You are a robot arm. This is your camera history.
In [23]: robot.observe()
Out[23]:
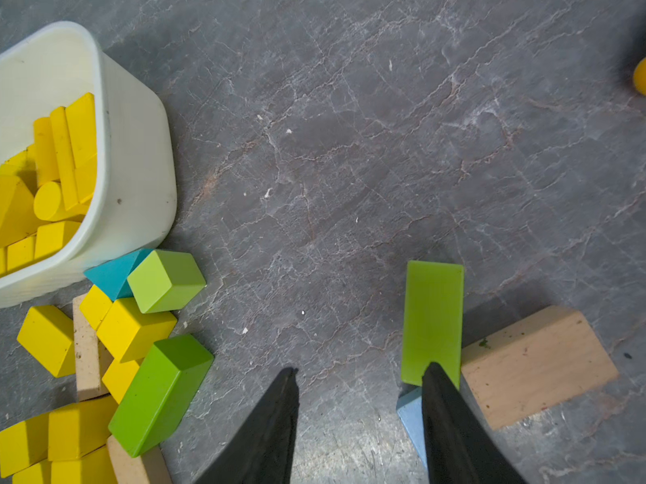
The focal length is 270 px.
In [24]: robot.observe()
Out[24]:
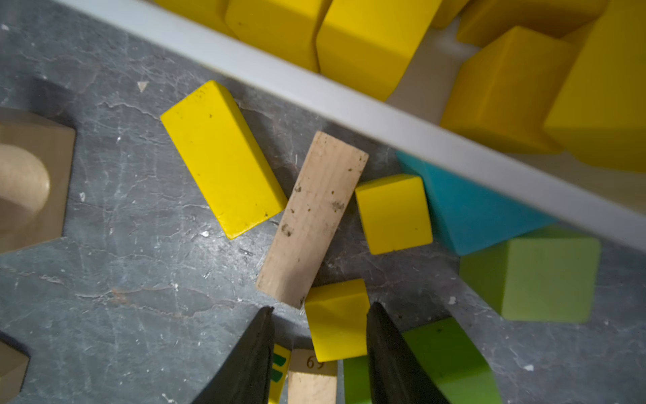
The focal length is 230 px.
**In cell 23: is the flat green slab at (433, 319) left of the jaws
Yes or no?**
No

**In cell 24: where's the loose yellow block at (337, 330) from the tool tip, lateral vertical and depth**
The three-part move needed to put the fingertips on the loose yellow block at (337, 330) is 0.9 cm right, 1.3 cm down and 0.7 cm forward.

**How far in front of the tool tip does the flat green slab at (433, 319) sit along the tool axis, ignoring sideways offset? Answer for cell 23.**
The approach depth from the fingertips to the flat green slab at (433, 319) is about 4.4 cm.

